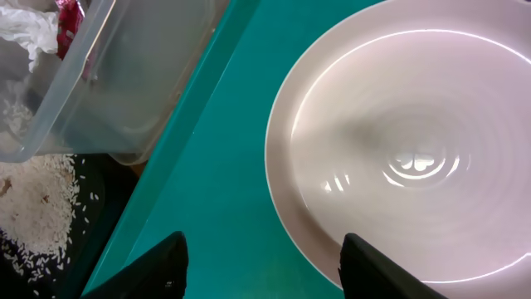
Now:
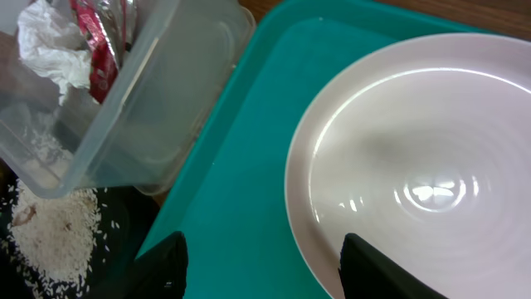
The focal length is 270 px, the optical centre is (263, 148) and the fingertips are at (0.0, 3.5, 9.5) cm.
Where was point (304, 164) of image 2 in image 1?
[283, 147]
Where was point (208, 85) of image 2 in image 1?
[186, 51]
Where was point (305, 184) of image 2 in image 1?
[288, 168]
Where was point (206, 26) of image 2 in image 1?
out of view
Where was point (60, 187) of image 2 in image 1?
[20, 150]
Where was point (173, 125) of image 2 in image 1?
[150, 93]
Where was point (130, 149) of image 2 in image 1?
[102, 115]
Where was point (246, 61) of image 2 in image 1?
[226, 24]
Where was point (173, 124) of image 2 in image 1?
[150, 91]
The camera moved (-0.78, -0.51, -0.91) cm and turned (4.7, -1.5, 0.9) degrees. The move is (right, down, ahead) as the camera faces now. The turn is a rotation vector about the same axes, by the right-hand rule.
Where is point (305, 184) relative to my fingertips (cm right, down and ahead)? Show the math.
Same point in image 1: (288, 168)
Lens distortion: small
With the camera's turn undone = (288, 168) rotated by (-4.7, 1.5, -0.9) degrees = (296, 190)
Disparity in x = 296 - 305 = -9 px, too small to triangulate
Estimated depth ≈ 19.5 cm
Right of the camera = (x - centre x) × depth / focal length = (305 - 263) × 19.5 / 270 = 3.0 cm
Down from the camera = (y - centre y) × depth / focal length = (184 - 148) × 19.5 / 270 = 2.6 cm
From the fingertips = (right, down, depth) - fingertips = (3.0, 2.6, 19.5) - (0.0, 3.5, 9.5) = (3.0, -0.9, 10.0) cm
Between the fingers? no
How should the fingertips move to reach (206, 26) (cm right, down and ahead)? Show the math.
Same point in image 1: out of view, so can't triangulate
Estimated depth ≈ 19.3 cm
Right of the camera = (x - centre x) × depth / focal length = (206 - 263) × 19.3 / 270 = -4.1 cm
Down from the camera = (y - centre y) × depth / focal length = (26 - 148) × 19.3 / 270 = -8.7 cm
From the fingertips = (right, down, depth) - fingertips = (-4.1, -8.7, 19.3) - (0.0, 3.5, 9.5) = (-4.1, -12.2, 9.8) cm
Between the fingers? no
